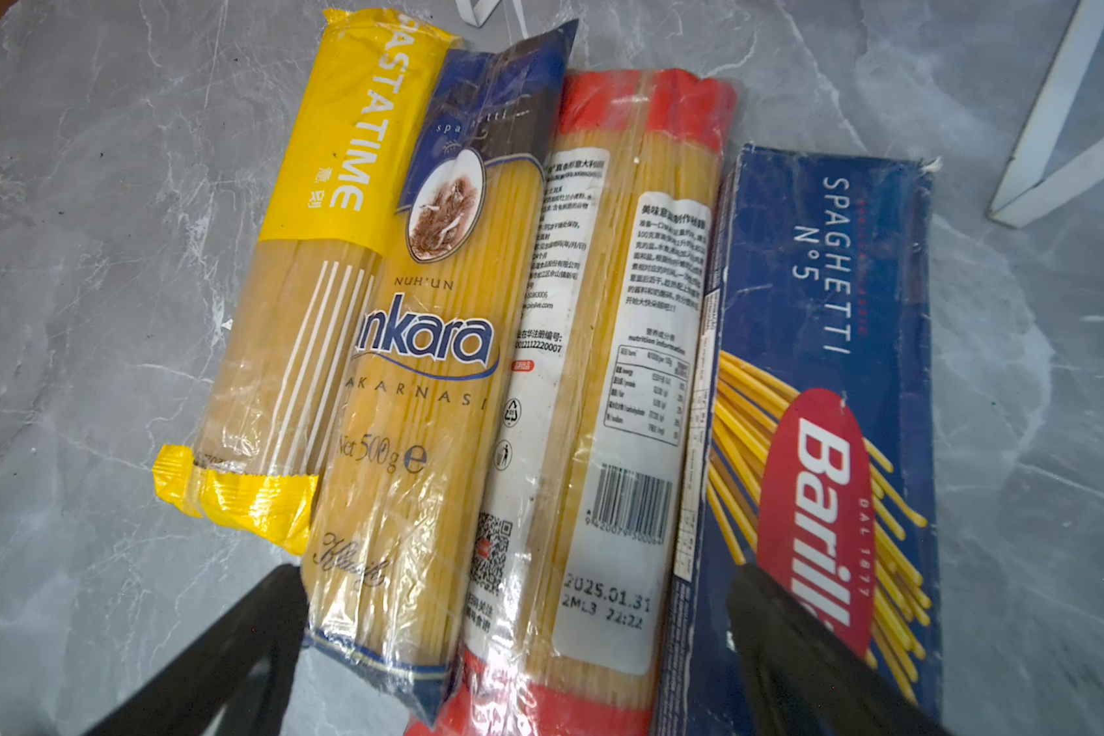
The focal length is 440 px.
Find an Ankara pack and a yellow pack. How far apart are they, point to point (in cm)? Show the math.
Ankara pack: at (435, 365), depth ≈ 17.1 cm
Yellow pack: at (312, 295), depth ≈ 19.5 cm
Gap in the image plane ≈ 6.5 cm
Depth gap = 19.5 − 17.1 = 2.4 cm
Straight-line distance = √(gap in the image plane² + depth gap²) = √(6.5² + 2.4²) = 6.9 cm
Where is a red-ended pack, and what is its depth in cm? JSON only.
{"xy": [623, 365], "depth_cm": 16.4}
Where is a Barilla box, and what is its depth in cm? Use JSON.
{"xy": [827, 336], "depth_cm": 14.8}
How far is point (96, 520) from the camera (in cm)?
22.3
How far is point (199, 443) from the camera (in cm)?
18.3
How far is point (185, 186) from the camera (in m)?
0.28
